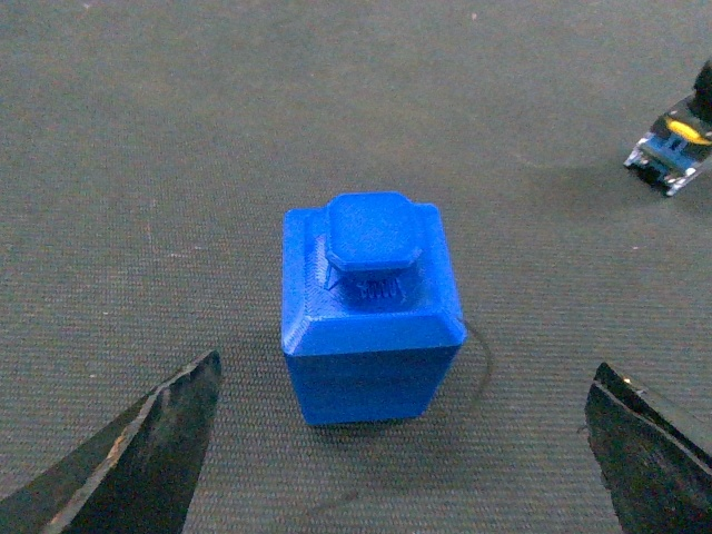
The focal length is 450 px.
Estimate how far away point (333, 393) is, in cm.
14.1
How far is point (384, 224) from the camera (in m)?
0.11
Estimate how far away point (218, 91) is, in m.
0.29
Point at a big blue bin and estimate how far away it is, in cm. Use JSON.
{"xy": [374, 333], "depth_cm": 11.3}
